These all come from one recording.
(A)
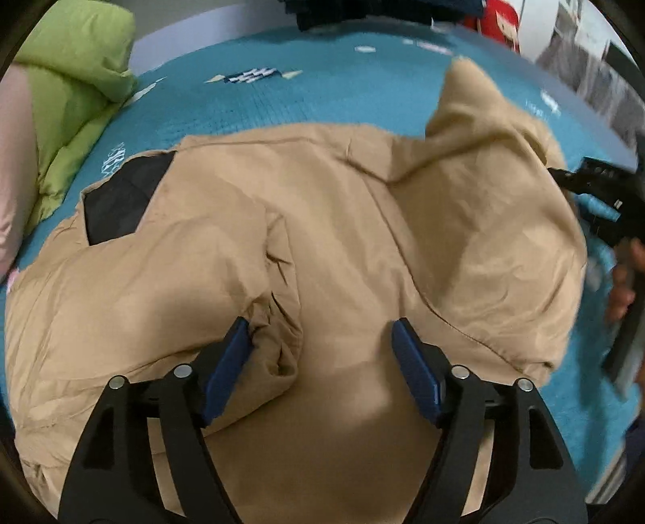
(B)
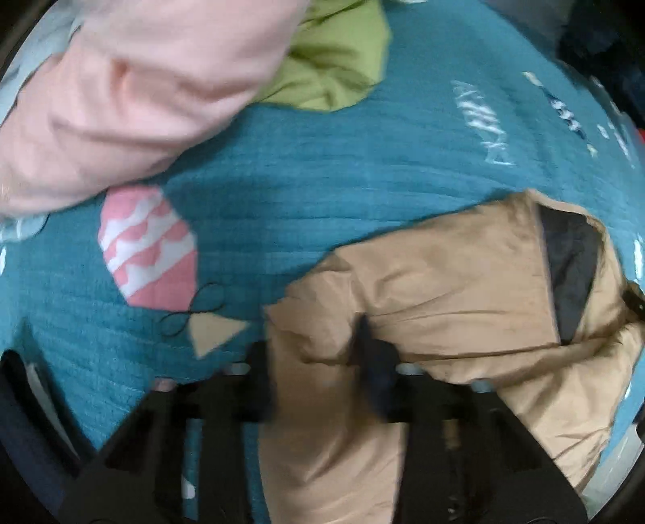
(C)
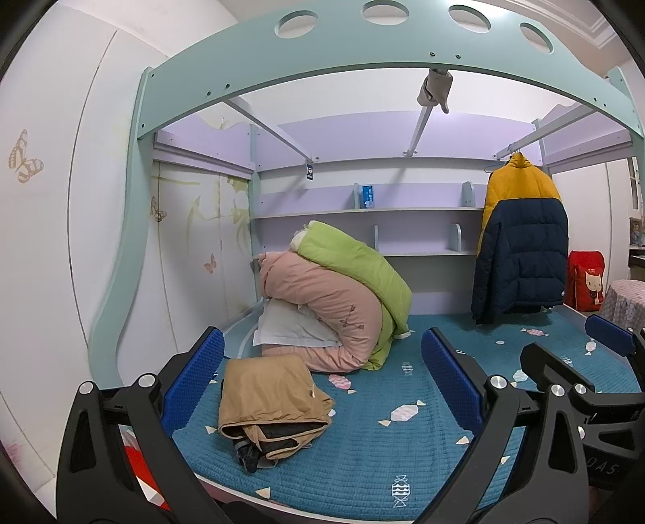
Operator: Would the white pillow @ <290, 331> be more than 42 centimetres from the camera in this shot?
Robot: yes
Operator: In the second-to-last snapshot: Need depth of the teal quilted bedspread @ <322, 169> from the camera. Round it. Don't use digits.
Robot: fourteen centimetres
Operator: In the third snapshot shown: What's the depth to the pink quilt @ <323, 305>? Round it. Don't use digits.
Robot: ninety-two centimetres
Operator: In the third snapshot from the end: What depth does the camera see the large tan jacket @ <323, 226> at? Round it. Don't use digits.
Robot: fourteen centimetres
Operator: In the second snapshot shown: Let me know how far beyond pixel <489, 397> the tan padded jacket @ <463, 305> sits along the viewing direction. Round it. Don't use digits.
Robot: five centimetres
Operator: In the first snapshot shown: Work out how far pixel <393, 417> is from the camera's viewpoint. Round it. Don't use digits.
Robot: nine centimetres
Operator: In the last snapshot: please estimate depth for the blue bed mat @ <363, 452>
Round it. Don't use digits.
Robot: fifty centimetres
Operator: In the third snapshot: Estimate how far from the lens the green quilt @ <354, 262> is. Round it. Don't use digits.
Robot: one hundred two centimetres
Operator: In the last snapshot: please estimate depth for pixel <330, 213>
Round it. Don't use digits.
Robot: one hundred thirty-six centimetres
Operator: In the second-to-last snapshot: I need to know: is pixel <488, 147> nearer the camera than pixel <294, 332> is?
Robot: no
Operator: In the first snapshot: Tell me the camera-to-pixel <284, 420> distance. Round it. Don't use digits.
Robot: ten centimetres
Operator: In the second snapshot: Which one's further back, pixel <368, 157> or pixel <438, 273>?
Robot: pixel <368, 157>
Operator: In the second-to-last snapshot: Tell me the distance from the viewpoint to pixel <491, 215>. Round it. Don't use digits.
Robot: thirteen centimetres
